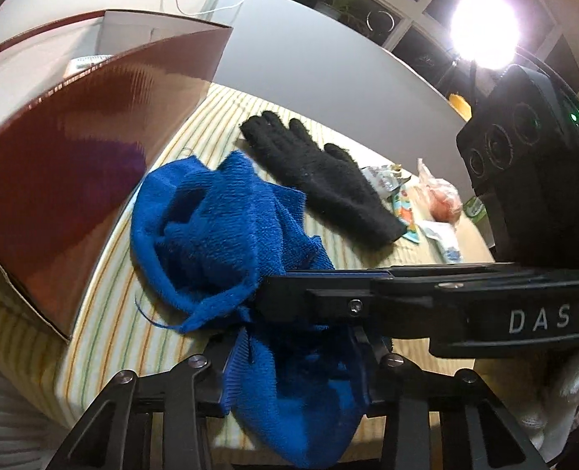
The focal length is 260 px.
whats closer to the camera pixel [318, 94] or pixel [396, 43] Pixel [318, 94].
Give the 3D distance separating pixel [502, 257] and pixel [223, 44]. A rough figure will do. 0.30 m.
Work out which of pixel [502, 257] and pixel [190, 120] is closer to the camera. Pixel [502, 257].
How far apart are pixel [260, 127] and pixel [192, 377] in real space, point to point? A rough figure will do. 0.22 m.
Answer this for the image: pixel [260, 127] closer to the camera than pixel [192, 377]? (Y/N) N.
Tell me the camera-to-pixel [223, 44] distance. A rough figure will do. 0.21 m.
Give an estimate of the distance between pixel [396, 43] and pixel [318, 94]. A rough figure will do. 0.88 m.
